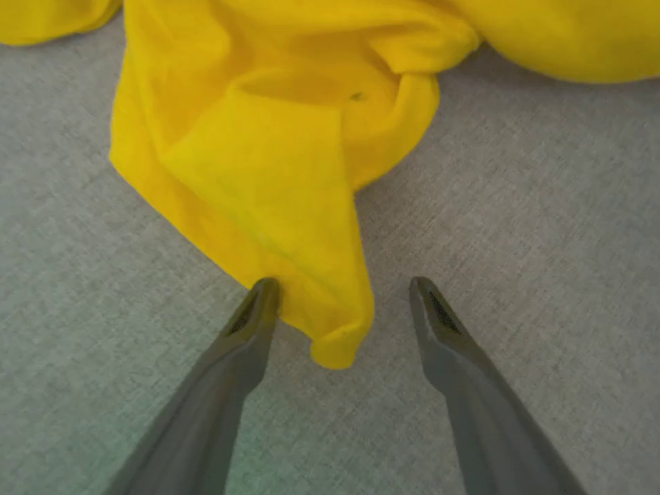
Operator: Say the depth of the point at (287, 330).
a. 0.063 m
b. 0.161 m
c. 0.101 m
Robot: c
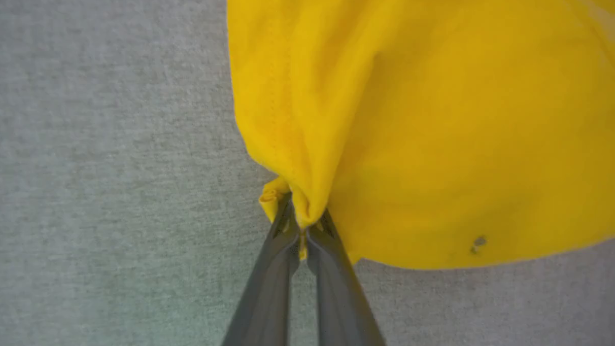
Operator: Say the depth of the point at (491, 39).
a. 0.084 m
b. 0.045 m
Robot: a
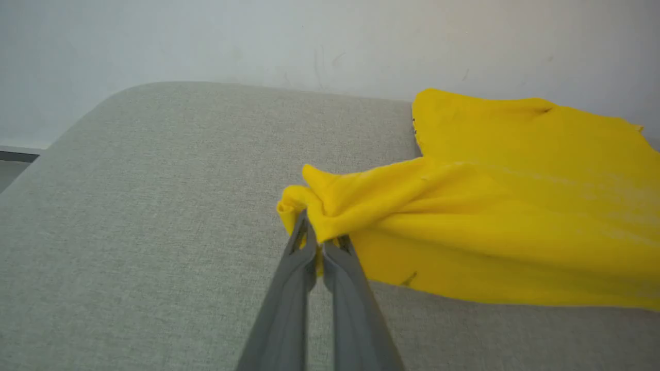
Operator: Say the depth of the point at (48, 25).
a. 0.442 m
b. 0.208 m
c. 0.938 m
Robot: a
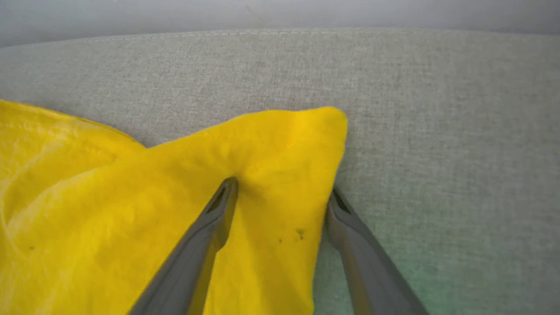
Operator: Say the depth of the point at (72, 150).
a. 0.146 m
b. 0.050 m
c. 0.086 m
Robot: a
